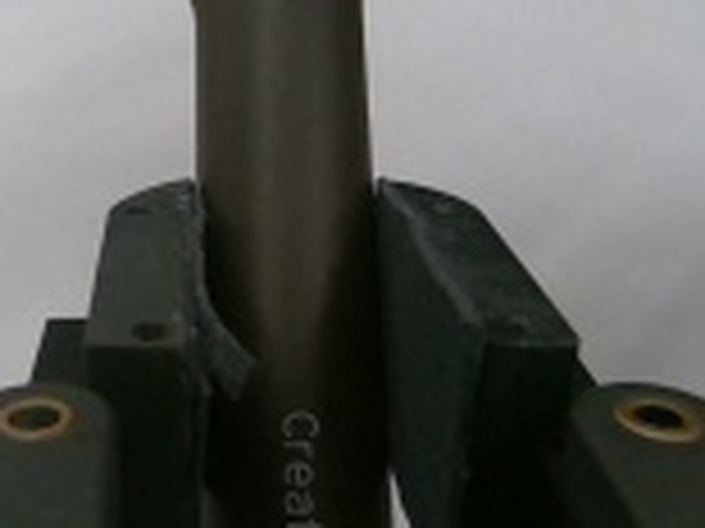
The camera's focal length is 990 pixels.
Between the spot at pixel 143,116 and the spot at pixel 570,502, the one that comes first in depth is the spot at pixel 570,502.
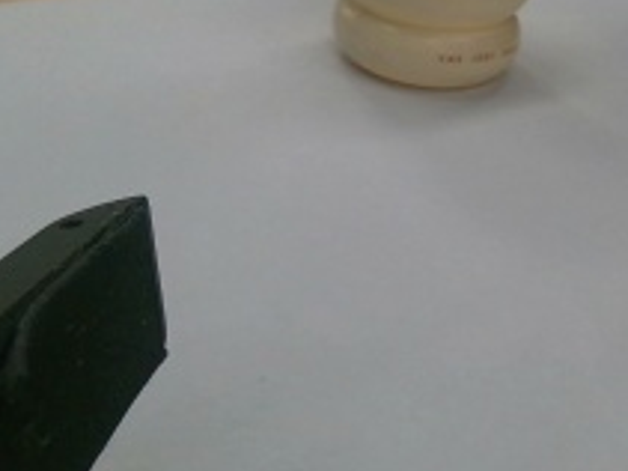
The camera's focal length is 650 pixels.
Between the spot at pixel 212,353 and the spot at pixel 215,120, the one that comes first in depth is the spot at pixel 212,353.
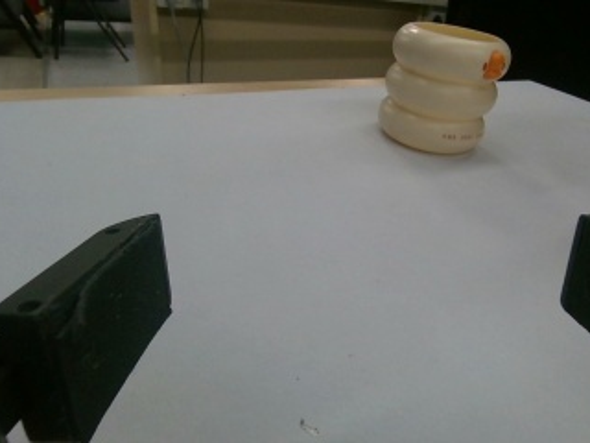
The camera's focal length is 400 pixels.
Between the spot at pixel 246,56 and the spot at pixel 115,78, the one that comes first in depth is the spot at pixel 246,56.
